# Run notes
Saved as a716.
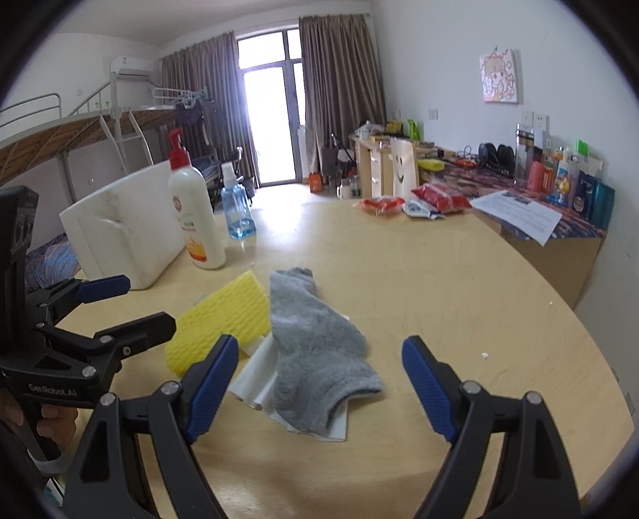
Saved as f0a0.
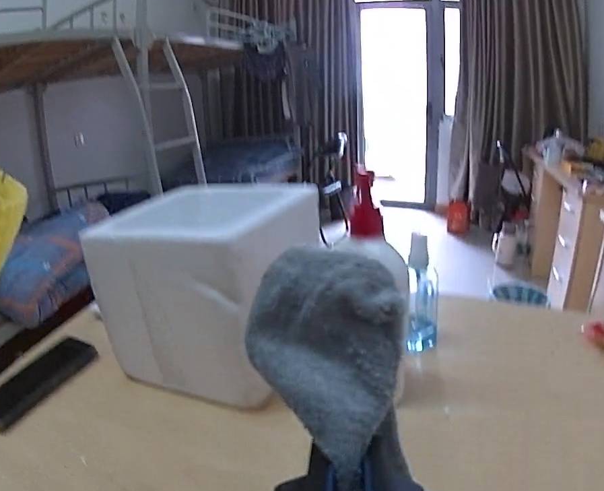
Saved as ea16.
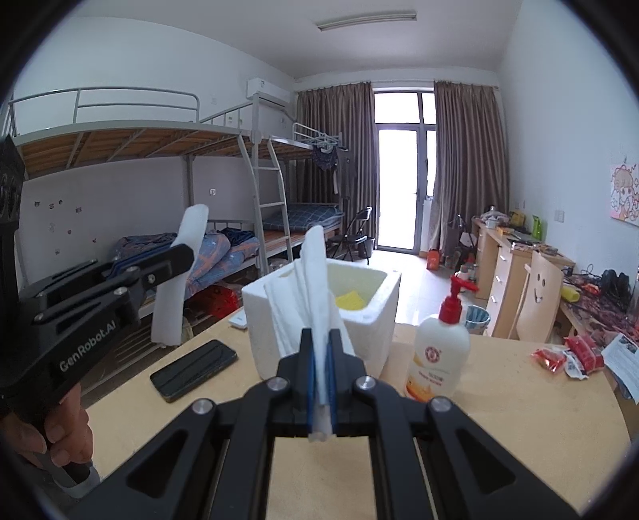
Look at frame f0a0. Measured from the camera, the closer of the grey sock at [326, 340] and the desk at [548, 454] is the grey sock.
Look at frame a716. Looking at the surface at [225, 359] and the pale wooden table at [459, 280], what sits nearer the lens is the surface at [225, 359].
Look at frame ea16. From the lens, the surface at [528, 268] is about 897 mm away.
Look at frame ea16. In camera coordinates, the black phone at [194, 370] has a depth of 359 mm.
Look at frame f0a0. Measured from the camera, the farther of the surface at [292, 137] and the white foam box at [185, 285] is the surface at [292, 137].
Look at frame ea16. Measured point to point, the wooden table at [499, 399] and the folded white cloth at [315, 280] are 379 mm apart.
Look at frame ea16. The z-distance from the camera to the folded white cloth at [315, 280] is 135 mm.
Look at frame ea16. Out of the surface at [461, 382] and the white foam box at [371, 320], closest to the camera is the white foam box at [371, 320].
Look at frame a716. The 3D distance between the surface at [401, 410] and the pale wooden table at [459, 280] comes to 179 mm.
